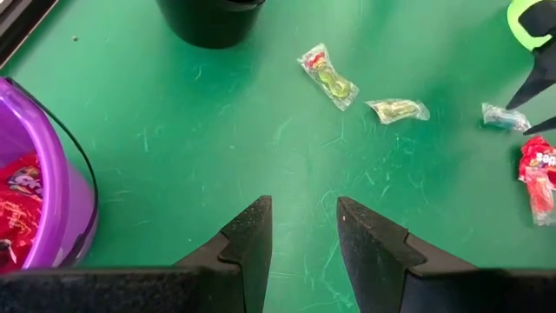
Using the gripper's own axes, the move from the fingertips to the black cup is 7.8cm left, 8.7cm up and 20.3cm forward.
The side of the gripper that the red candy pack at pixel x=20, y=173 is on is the left.
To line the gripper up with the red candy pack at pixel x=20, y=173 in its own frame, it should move 21.8cm left and 3.1cm down.
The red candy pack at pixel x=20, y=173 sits 22.2cm from the camera.
